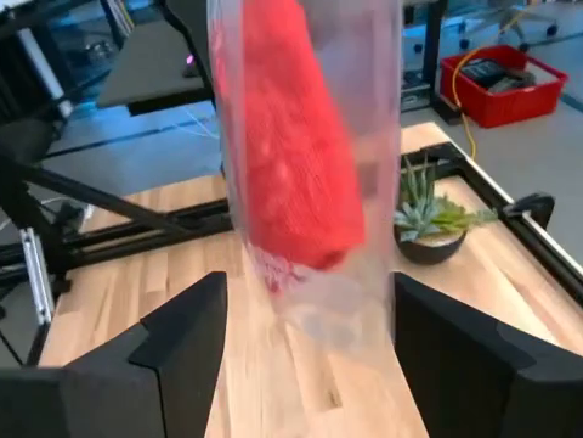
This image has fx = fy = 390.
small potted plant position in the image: x=429, y=225
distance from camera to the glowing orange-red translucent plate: not in view
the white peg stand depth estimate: not visible
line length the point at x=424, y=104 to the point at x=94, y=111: 2.62 m
